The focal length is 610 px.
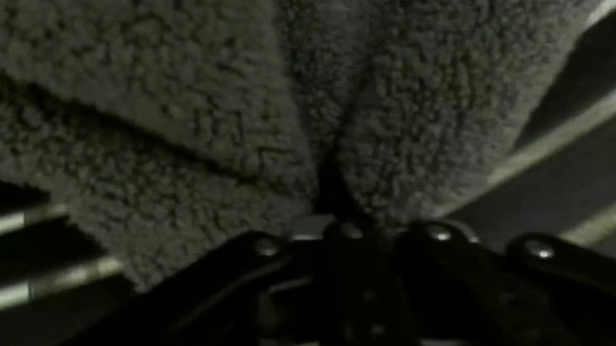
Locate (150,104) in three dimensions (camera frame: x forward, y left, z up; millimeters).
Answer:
(127, 33, 14)

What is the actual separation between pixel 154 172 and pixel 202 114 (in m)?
0.020

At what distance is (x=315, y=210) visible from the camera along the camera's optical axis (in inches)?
5.89

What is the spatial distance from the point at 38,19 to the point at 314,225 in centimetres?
7.3

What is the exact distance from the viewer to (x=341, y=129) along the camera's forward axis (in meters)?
0.141

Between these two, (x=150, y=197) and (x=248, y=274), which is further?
(x=150, y=197)

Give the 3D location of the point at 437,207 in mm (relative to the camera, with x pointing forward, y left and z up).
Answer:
(144, -29, -8)

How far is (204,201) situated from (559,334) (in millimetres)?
79

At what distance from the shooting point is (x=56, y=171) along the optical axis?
131 mm

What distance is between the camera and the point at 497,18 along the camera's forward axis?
126mm

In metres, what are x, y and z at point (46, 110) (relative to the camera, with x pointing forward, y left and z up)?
(0.127, 0.057, 0.013)

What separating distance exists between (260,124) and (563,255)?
0.065 metres

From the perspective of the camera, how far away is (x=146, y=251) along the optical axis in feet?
0.473

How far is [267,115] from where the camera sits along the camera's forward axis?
0.132 metres

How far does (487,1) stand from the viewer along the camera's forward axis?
0.124 metres

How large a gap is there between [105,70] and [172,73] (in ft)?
0.045

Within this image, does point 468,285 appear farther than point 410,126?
No

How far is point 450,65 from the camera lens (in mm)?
130

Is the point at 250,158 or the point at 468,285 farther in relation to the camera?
the point at 250,158

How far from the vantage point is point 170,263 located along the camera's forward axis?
0.147 meters
